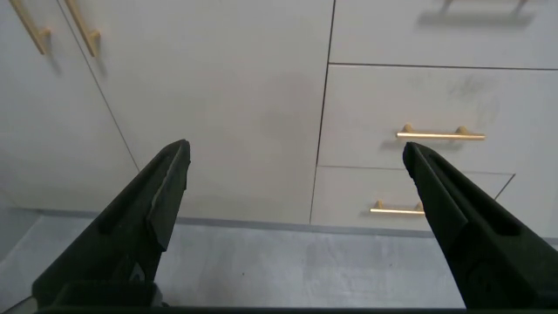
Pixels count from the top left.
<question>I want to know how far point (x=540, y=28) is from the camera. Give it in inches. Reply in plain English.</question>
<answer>The camera's distance to point (x=540, y=28) comes out to 14.3 inches.</answer>
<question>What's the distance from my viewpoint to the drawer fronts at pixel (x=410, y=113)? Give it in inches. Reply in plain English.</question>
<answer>The camera's distance to the drawer fronts at pixel (x=410, y=113) comes out to 17.9 inches.</answer>
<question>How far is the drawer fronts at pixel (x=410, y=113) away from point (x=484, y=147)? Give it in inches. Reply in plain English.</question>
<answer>As the crow flies, the drawer fronts at pixel (x=410, y=113) to point (x=484, y=147) is 6.4 inches.</answer>
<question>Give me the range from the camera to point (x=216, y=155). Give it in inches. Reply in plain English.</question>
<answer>From the lens, point (x=216, y=155) is about 21.5 inches away.</answer>
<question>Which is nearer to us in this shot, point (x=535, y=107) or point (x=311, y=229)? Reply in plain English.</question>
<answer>Of point (x=535, y=107) and point (x=311, y=229), the one in front from the camera's view is point (x=535, y=107).</answer>
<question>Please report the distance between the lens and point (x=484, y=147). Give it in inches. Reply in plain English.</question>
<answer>Point (x=484, y=147) lies at roughly 19.5 inches from the camera.</answer>
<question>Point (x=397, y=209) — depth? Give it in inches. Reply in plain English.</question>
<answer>Point (x=397, y=209) sits 23.8 inches from the camera.</answer>
